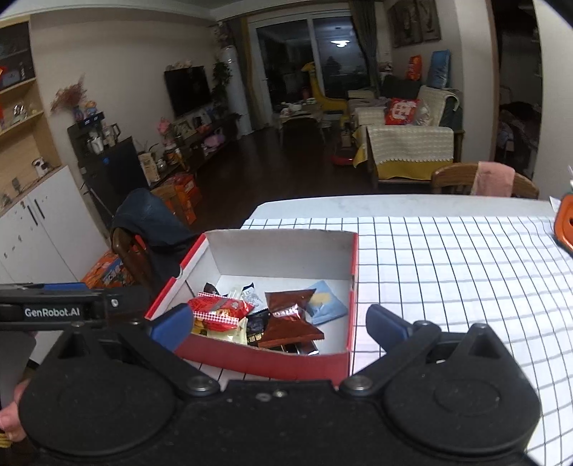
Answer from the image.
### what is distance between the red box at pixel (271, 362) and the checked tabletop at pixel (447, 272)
Between the red box at pixel (271, 362) and the checked tabletop at pixel (447, 272), the distance is 365 mm.

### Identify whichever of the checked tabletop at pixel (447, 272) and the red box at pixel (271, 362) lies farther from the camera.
Comparing the checked tabletop at pixel (447, 272) with the red box at pixel (271, 362), the object at greater depth is the checked tabletop.

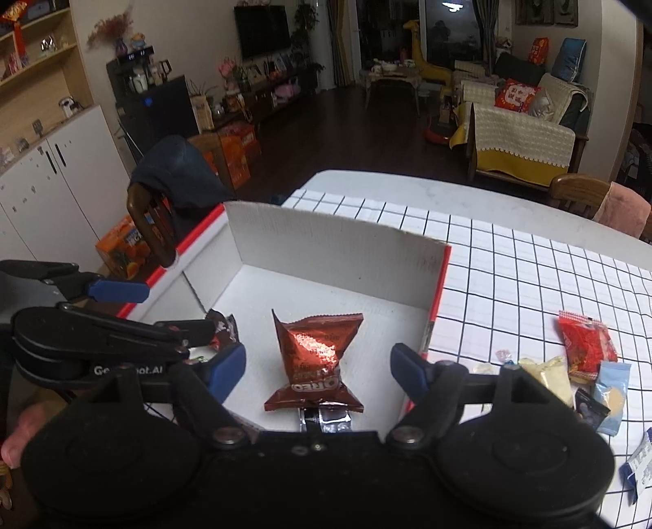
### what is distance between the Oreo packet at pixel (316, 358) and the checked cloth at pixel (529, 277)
Between the Oreo packet at pixel (316, 358) and the checked cloth at pixel (529, 277), the distance is 340 mm.

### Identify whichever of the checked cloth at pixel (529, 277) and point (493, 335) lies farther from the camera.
Comparing the checked cloth at pixel (529, 277) with point (493, 335), the object at greater depth is the checked cloth at pixel (529, 277).

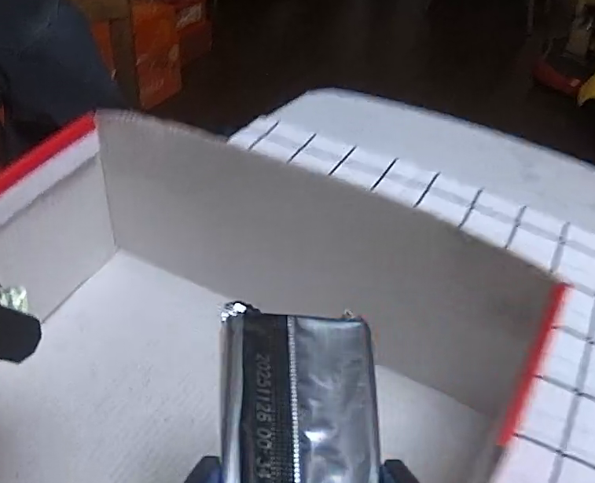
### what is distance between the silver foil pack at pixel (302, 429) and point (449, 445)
Between the silver foil pack at pixel (302, 429) and point (449, 445), the distance is 188 mm.

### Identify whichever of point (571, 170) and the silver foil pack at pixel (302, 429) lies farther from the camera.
Comparing point (571, 170) with the silver foil pack at pixel (302, 429), the object at greater depth is point (571, 170).

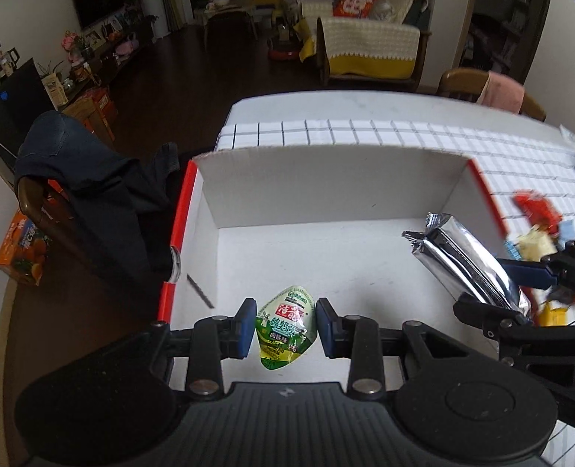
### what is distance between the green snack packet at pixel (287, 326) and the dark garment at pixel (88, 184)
Between the green snack packet at pixel (287, 326) and the dark garment at pixel (88, 184), the distance is 617 mm.

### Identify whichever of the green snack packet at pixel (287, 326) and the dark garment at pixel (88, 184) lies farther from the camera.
Comparing the green snack packet at pixel (287, 326) with the dark garment at pixel (88, 184), the object at greater depth is the dark garment.

